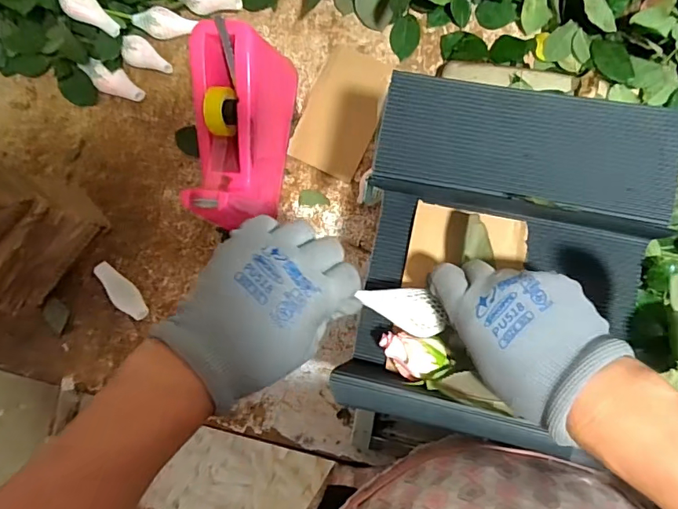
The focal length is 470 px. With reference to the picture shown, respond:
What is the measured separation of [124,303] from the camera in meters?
0.58

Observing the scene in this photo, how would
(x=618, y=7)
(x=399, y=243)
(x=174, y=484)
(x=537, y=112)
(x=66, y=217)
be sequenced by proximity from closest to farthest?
1. (x=537, y=112)
2. (x=399, y=243)
3. (x=618, y=7)
4. (x=66, y=217)
5. (x=174, y=484)

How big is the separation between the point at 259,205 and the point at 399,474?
30.8cm

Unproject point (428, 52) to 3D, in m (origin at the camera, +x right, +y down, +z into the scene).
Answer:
(0.103, -0.227, 0.517)

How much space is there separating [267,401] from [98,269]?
250 mm

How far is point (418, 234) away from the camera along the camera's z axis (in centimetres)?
38.1

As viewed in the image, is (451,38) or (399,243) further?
(451,38)

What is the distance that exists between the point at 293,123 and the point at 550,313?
0.38 meters

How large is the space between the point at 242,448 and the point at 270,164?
0.81m

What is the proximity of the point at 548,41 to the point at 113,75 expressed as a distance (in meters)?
0.49

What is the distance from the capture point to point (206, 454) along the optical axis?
3.707ft

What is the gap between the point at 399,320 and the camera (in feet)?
1.13

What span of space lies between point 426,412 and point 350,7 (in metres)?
0.45

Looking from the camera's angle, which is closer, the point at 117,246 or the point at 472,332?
the point at 472,332

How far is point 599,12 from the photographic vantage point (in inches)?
16.99

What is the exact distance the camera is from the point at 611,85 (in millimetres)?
449

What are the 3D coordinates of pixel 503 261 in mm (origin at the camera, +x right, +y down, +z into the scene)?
(130, 6, 357)

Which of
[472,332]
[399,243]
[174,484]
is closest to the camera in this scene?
[472,332]

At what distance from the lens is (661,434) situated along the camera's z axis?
0.23m

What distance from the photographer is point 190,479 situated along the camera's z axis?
3.675 ft

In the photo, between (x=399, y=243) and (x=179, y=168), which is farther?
(x=179, y=168)

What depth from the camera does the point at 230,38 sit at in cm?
45.8

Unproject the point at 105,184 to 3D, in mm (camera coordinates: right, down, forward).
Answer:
(-276, -84, 606)
